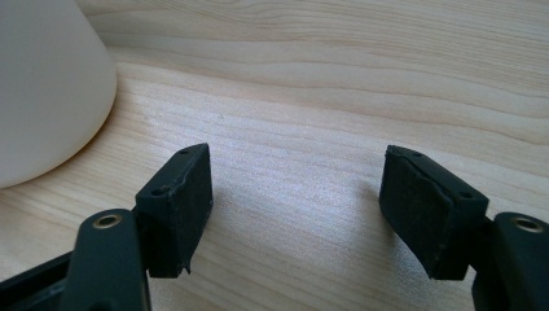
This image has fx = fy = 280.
Q: Looking at this photo, what's the depth of the point at (45, 83)?
A: ~9 centimeters.
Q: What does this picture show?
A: A black two-fingered gripper is held open over a light wood-grain surface, with part of a smooth, pale rounded object in the upper left corner.
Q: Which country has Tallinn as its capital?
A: Estonia
Q: What's the camera's distance to point (112, 147)?
A: ~12 centimeters.
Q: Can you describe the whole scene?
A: The view looks down at a pale surface with a wavy wood-grain pattern. Two black gripper fingers reach in from the lower left and lower right, with nothing held between them. A smooth, off-white object with a curved edge is partly visible at the upper left.
Q: How far off is point (440, 132) from whoever took this picture?
A: ~12 centimeters.
